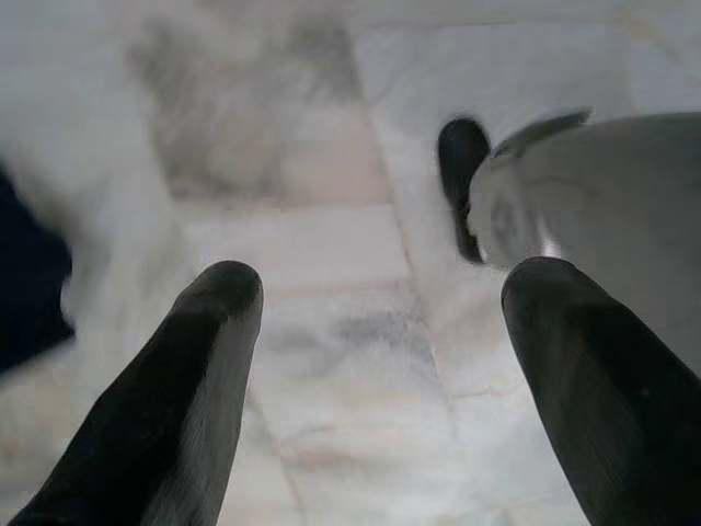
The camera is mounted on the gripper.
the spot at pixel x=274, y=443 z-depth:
0.689 metres
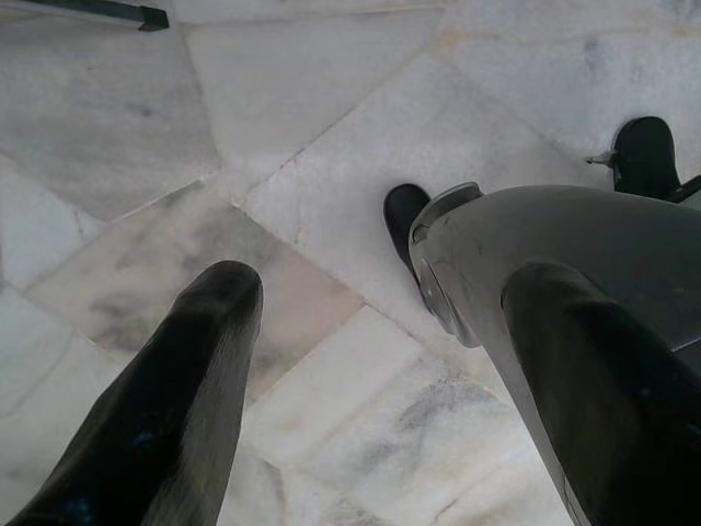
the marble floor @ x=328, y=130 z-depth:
0.571 metres
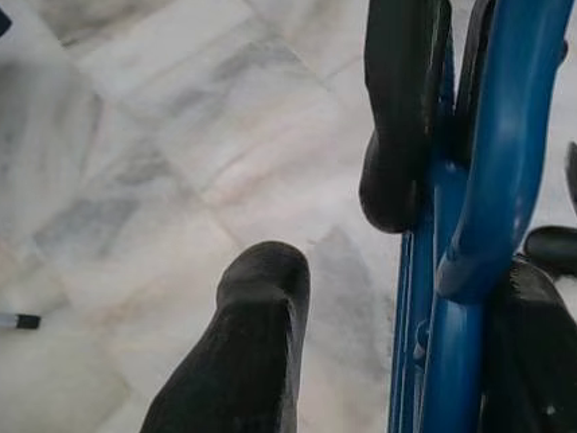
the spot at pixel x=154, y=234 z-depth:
0.868 metres
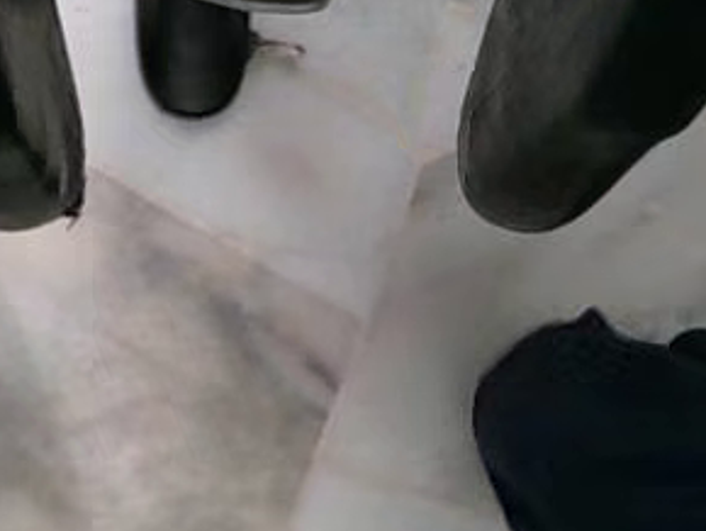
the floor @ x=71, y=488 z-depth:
0.599 metres
